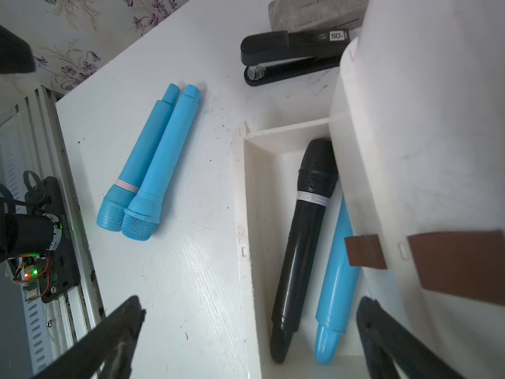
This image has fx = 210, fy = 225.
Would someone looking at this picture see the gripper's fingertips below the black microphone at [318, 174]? yes
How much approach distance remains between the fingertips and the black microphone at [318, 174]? 6.1 inches
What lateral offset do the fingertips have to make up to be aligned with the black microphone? 3.1 inches right
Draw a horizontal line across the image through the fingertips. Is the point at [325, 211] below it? no
